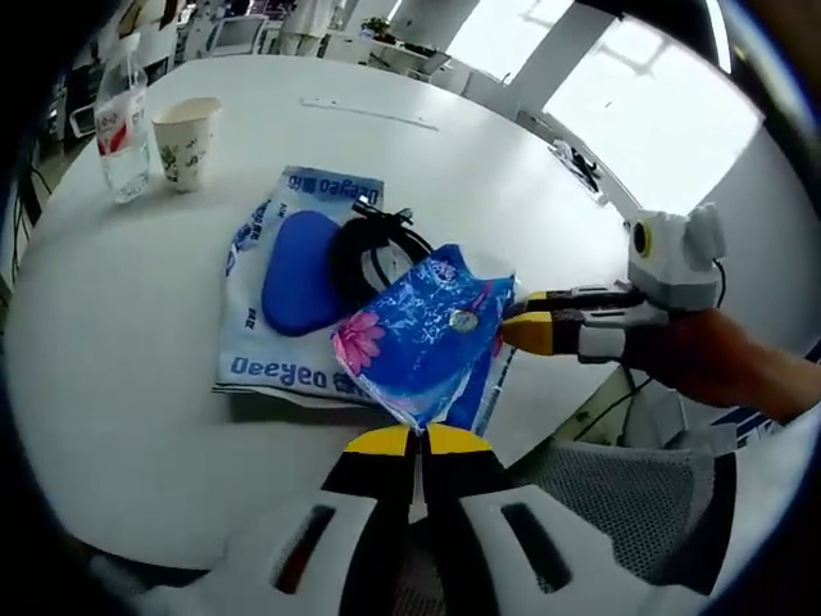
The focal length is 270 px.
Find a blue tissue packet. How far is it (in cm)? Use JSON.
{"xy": [417, 345], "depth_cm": 14.2}
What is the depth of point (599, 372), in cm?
29.7
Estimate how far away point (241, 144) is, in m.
0.234
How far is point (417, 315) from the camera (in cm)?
15.2
